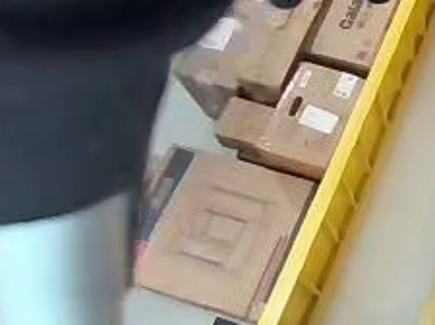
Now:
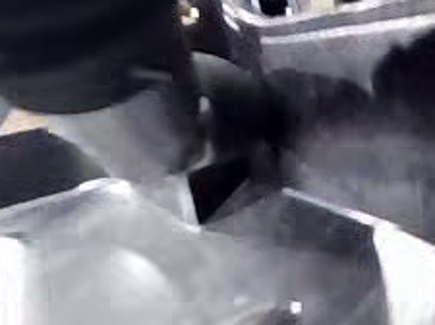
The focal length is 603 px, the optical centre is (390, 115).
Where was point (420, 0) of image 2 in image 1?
moved
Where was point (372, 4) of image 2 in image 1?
moved
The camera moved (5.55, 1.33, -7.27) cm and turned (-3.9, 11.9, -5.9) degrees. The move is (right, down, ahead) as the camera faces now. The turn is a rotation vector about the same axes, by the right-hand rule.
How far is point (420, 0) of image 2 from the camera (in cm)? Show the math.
In image 1: it moved, so can't triangulate
Estimated depth ≈ 8.6 cm
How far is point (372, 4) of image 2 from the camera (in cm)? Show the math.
In image 1: it moved, so can't triangulate
Estimated depth ≈ 8.9 cm
